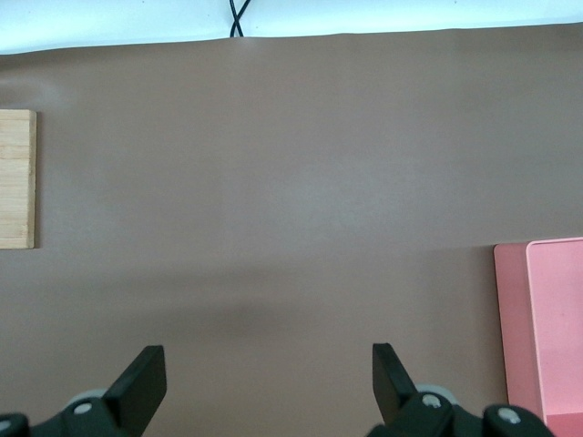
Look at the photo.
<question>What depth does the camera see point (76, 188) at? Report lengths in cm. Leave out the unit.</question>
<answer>61.5</answer>
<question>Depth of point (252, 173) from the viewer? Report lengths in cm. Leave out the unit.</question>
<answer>61.9</answer>
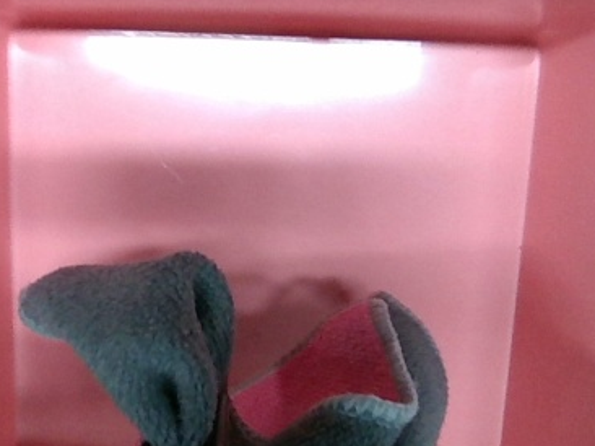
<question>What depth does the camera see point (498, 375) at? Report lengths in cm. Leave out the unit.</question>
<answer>29.6</answer>
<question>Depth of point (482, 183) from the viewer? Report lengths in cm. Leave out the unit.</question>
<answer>27.9</answer>
